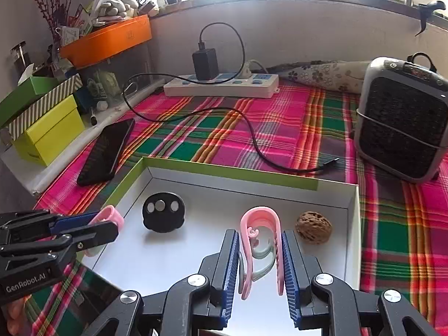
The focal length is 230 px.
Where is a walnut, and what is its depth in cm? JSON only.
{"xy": [312, 226], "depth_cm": 17.4}
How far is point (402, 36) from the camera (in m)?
0.329
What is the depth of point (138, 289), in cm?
16.6
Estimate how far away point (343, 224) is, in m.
0.201
